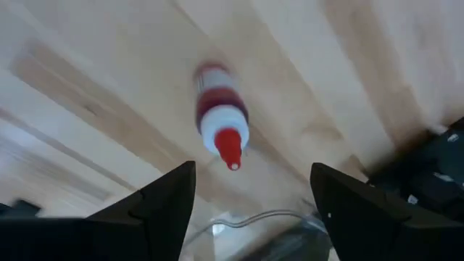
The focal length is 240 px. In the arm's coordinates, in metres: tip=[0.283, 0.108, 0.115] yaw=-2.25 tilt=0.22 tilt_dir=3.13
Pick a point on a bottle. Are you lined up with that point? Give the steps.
Bottle: pixel (221, 116)
Where the gripper would land: (243, 138)
Offset right in the image ≈ -0.011 m
Offset up in the image ≈ 0.010 m
Image right, in the arm's axes = (cos(yaw), sin(yaw)) = (cos(-2.25), sin(-2.25)) = (-0.628, -0.778)
Image up, in the arm's axes = (-sin(yaw), cos(yaw)) = (0.778, -0.628)
Move = offset right × image right + offset up × image up = -0.011 × (-0.628, -0.778) + 0.010 × (0.778, -0.628) = (0.015, 0.002) m
Target = tip + move = (0.283, 0.108) + (0.015, 0.002) = (0.298, 0.110) m
Length of the move = √(0.015² + 0.002²) = 0.015 m
Lined up (within 0.02 m)? 0.015 < 0.02, so yes
